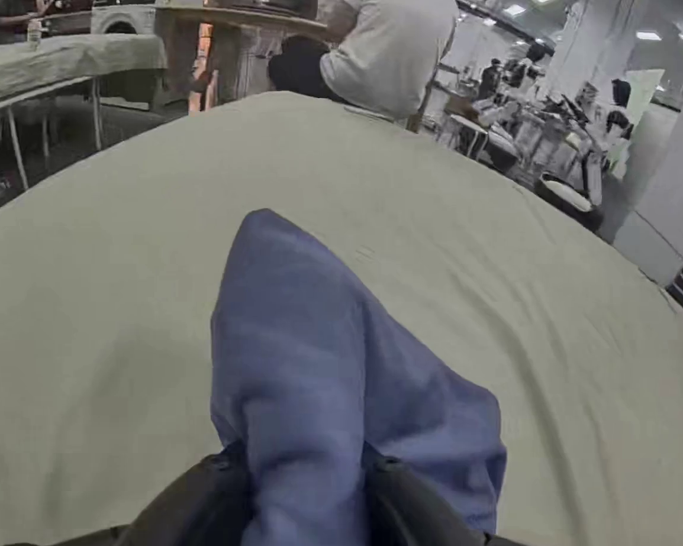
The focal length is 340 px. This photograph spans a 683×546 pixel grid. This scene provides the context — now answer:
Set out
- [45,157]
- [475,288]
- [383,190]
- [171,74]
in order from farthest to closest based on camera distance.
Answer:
[171,74]
[45,157]
[383,190]
[475,288]

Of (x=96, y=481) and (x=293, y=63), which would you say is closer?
(x=96, y=481)

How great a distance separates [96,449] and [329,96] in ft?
4.439

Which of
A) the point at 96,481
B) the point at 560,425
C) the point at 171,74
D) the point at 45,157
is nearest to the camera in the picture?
the point at 96,481

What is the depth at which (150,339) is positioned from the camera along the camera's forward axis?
210mm

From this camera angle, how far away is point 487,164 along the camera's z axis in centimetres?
345.4

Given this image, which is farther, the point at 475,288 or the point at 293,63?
the point at 293,63

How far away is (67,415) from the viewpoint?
14.6 centimetres

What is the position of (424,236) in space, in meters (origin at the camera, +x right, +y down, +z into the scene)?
(0.115, -0.051, 0.461)

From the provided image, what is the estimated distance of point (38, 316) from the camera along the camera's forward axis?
18.5 cm

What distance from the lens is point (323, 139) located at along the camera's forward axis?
67.3 cm

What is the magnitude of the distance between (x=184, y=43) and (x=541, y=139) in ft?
11.993

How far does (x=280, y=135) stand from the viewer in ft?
2.056

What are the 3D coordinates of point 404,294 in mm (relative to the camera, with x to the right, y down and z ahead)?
(65, 22, 345)

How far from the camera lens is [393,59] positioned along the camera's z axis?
1086 mm

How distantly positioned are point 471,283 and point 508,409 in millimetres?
180

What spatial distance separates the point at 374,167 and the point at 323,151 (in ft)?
0.329

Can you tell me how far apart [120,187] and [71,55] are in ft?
3.480

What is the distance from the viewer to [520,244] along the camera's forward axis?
0.587m

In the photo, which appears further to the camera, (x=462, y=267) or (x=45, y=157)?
(x=45, y=157)

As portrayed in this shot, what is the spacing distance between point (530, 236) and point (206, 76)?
2.491 m

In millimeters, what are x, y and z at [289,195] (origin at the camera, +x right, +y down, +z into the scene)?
(-67, -103, 435)

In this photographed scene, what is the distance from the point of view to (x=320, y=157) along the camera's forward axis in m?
0.580
